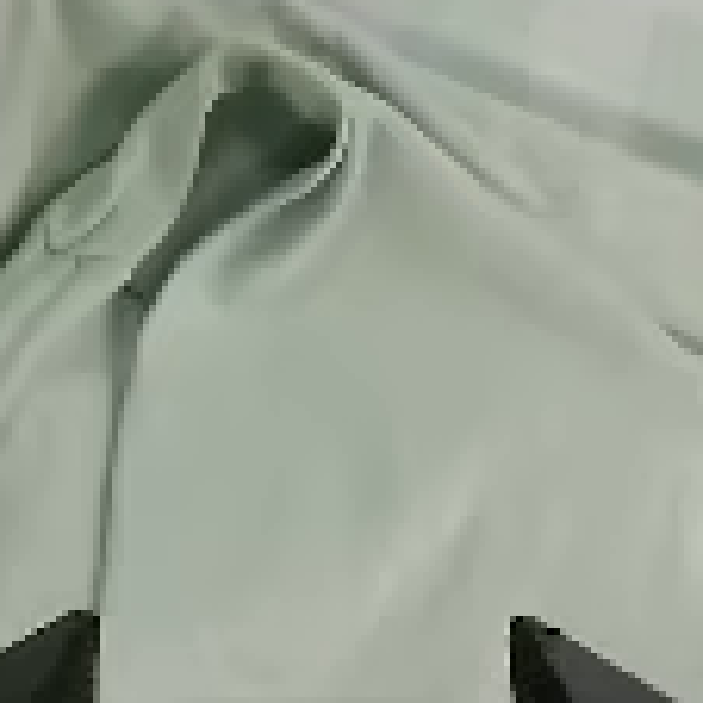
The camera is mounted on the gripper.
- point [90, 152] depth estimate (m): 0.30
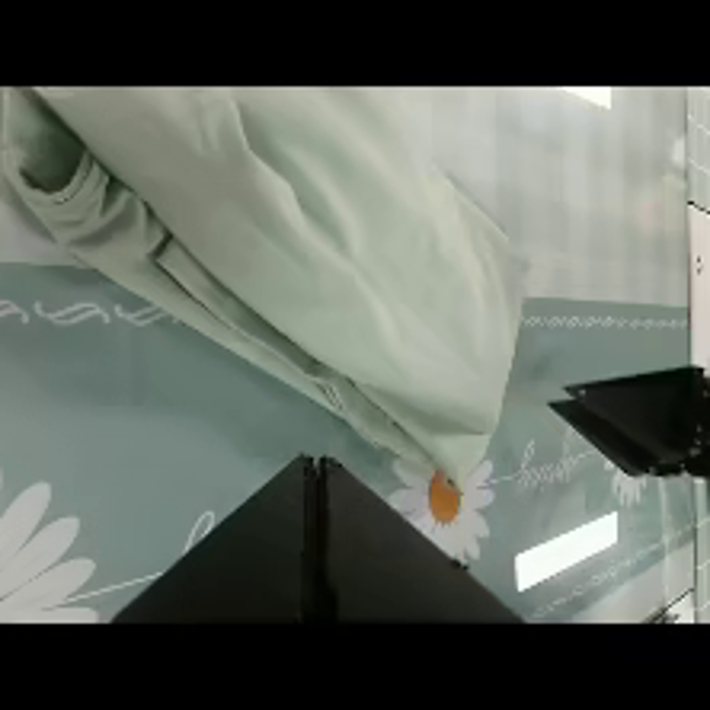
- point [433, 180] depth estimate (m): 0.49
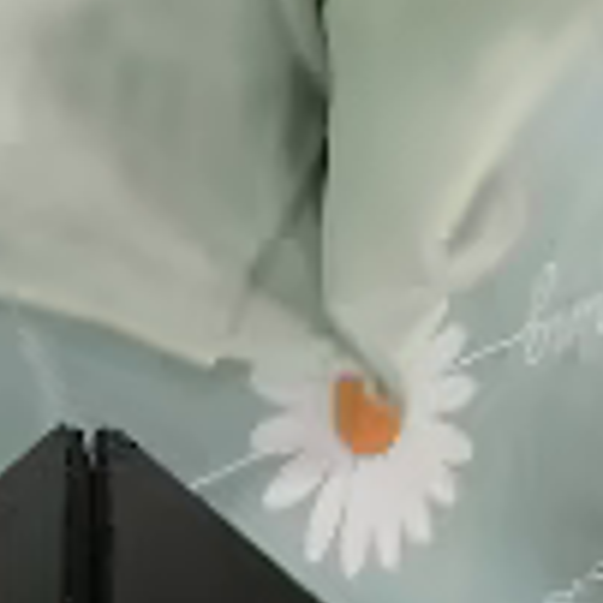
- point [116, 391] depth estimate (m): 0.43
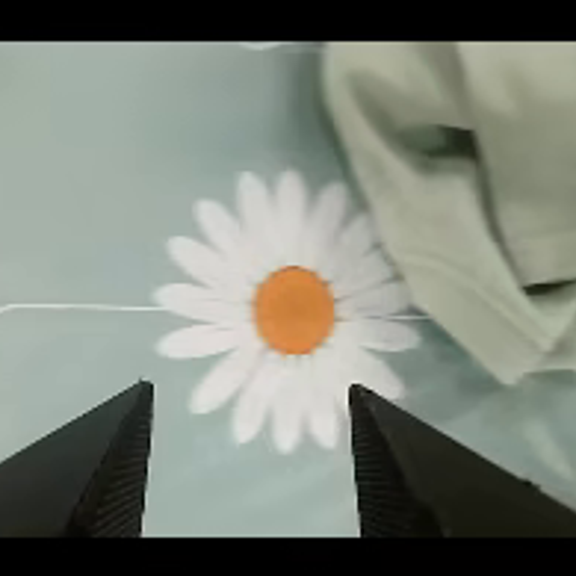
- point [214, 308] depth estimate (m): 0.29
